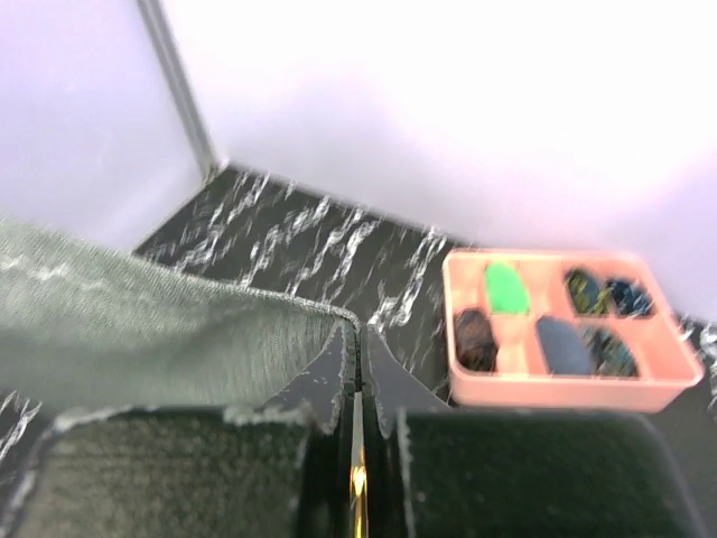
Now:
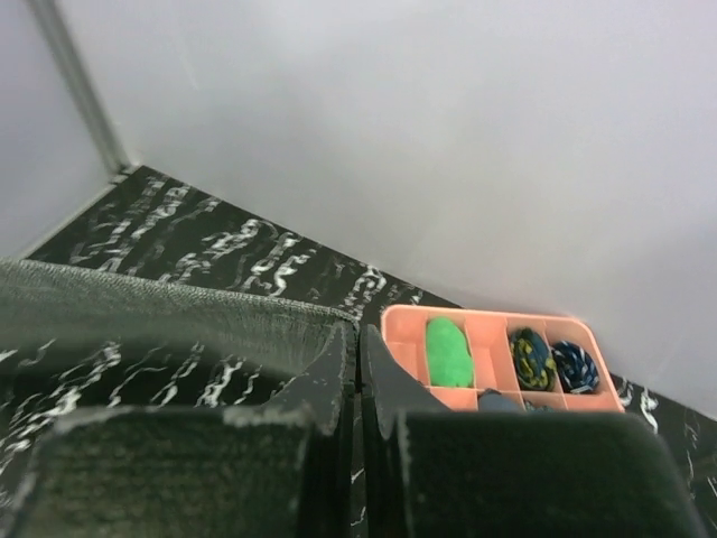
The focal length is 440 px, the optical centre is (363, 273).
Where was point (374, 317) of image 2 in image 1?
[437, 270]
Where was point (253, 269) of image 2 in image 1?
[328, 239]
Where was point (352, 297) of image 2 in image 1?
[415, 257]
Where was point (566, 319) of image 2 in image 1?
[619, 258]
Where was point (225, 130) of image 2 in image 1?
[300, 120]
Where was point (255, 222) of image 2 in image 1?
[327, 202]
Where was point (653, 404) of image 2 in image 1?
[713, 338]
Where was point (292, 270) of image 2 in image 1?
[361, 238]
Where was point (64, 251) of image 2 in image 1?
[176, 234]
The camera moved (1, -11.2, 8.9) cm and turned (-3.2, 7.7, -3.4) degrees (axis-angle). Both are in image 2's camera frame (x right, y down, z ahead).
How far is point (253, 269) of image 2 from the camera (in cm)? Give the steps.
Match in image 1: (328, 239)
Lens distortion: small
Corrected for the turn = (328, 239) rotated by (3.2, -7.7, 3.4) degrees = (270, 209)
Parallax in y = 209 − 269 = -60 px
Pixels from centre = 209 − 273 = -64 px
Depth = (focal length × move down − pixels from centre × move ahead) / parallax = (440 × (-11.2) − (-64) × 8.9) / (-60) = (-4928 − (-569.6)) / (-60) = -4358.4 / (-60) = 72.6 cm
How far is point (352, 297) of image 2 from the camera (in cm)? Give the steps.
Match in image 1: (415, 257)
Lens distortion: small
Corrected for the turn = (415, 257) rotated by (3.2, -7.7, 3.4) degrees = (357, 234)
Parallax in y = 234 − 297 = -63 px
Pixels from centre = 234 − 273 = -39 px
Depth = (focal length × move down − pixels from centre × move ahead) / parallax = (440 × (-11.2) − (-39) × 8.9) / (-63) = (-4928 − (-347.1)) / (-63) = -4580.9 / (-63) = 72.7 cm
